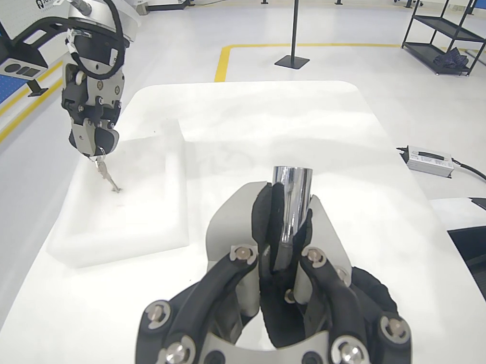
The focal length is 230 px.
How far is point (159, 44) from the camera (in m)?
2.802
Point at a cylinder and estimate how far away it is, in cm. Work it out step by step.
Pixel: (295, 180)
Edge pixels: (283, 268), (293, 167)
Apparent size = √((293 − 283)² + (268 − 167)²) = 101 px
Actual size ≈ 4.8 cm
Depth = focal length × actual size / apparent size = 230 × 4.8 / 101 = 10.9 cm
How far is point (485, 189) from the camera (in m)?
1.226
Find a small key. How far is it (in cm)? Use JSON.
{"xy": [101, 165], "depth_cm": 32.5}
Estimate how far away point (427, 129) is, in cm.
161.4
